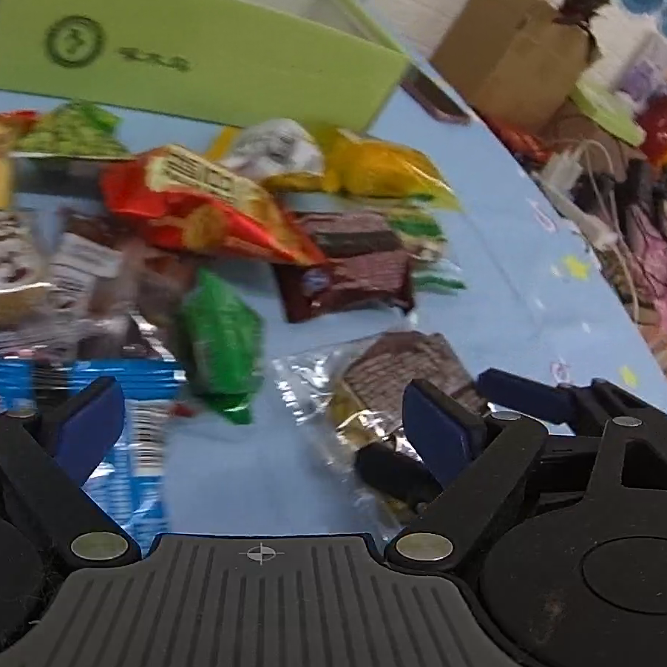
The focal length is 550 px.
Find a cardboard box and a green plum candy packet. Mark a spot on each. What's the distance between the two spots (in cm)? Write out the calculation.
Cardboard box: at (505, 55), depth ≈ 89.5 cm
Green plum candy packet: at (225, 331), depth ≈ 20.2 cm
Difference in the image plane ≈ 59.8 cm
Depth difference = 89.5 - 20.2 = 69.3 cm
Distance = √(difference in the image plane² + depth difference²) = √(59.8² + 69.3²) = 91.5 cm
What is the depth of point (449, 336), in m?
0.325
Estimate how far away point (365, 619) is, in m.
0.048
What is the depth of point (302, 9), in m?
0.487
